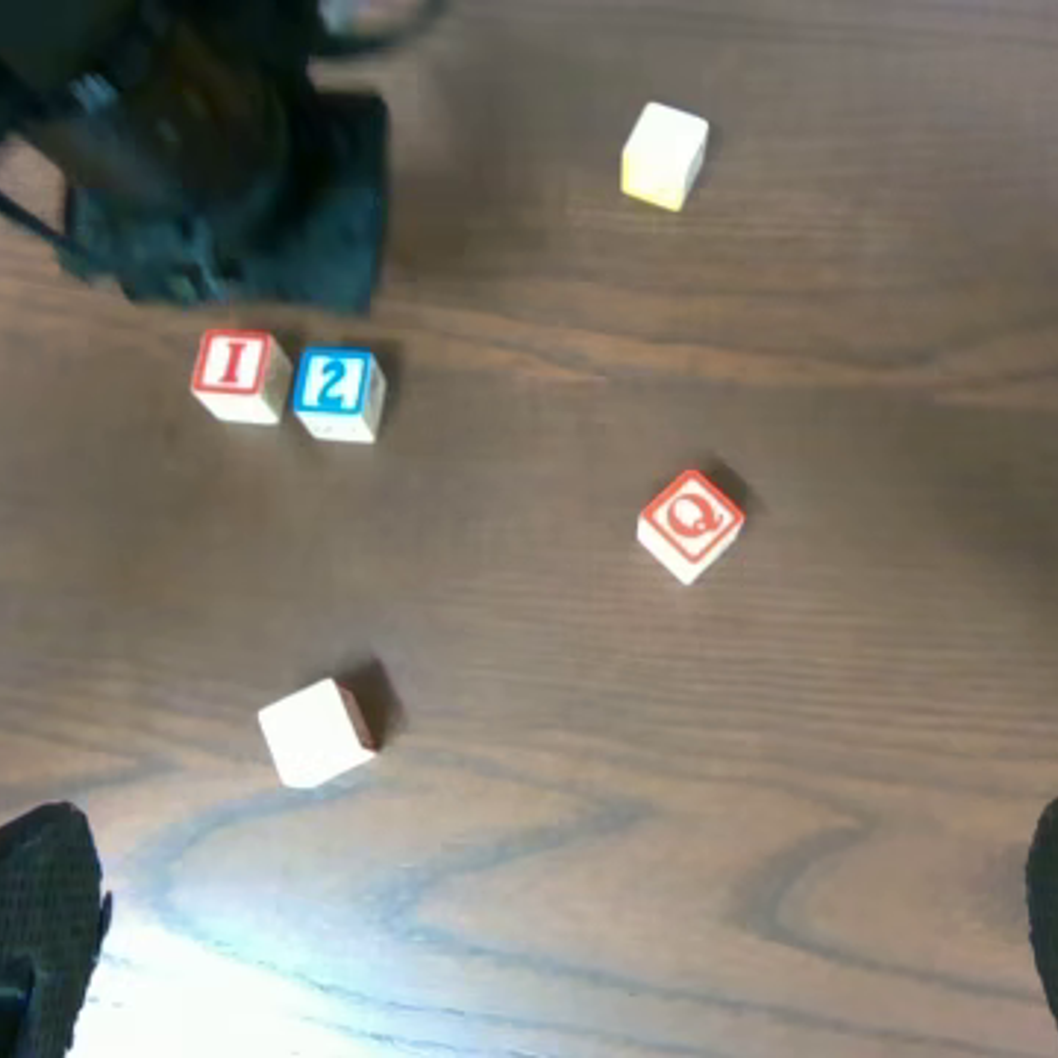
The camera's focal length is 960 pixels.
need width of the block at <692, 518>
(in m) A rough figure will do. Looks like 0.04 m.
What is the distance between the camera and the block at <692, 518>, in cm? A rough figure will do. 37 cm from the camera.
